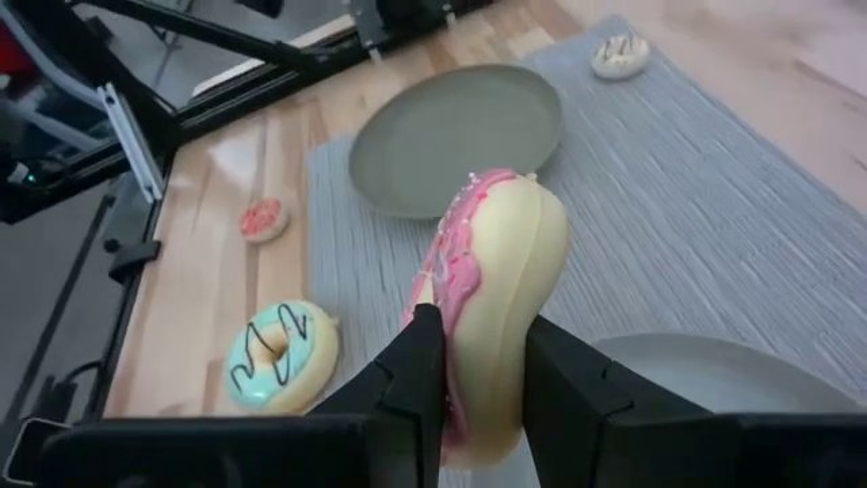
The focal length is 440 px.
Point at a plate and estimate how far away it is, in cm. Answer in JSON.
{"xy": [474, 121], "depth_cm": 41.8}
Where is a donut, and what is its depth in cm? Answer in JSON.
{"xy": [281, 359], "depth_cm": 29.5}
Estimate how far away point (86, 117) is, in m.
1.73
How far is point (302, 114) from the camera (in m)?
0.55
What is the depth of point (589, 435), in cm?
6.3
